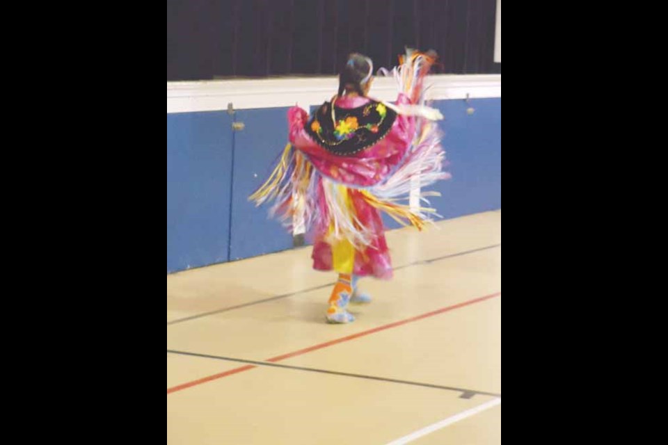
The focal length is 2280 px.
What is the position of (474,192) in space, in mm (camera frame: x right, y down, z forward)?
(1009, -217, 16312)

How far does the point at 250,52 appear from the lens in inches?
507

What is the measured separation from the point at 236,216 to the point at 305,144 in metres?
2.65

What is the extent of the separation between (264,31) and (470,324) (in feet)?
11.0

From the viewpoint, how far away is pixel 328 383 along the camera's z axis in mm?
8156

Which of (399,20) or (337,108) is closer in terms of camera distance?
(337,108)

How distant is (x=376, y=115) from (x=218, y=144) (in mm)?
2532

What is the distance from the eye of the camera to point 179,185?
39.2 ft

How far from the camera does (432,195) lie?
604 inches

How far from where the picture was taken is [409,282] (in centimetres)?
1184

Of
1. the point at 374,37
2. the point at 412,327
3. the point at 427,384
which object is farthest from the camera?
the point at 374,37

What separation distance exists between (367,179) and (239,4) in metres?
2.70

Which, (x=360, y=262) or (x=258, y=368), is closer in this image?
(x=258, y=368)

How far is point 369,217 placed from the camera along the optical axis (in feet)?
32.9

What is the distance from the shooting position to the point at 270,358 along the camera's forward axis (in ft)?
29.1

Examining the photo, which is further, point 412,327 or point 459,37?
point 459,37

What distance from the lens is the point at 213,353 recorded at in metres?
9.05

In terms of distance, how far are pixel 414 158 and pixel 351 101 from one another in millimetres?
387

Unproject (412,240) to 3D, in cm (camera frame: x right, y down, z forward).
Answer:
(50, 11, 1430)

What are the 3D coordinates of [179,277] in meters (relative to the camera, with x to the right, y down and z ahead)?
(-0.81, 0.29, 11.96)

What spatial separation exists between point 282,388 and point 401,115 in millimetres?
2298

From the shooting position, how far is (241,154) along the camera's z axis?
41.5ft

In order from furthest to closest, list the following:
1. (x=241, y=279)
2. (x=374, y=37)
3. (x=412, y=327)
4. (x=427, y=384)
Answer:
(x=374, y=37)
(x=241, y=279)
(x=412, y=327)
(x=427, y=384)
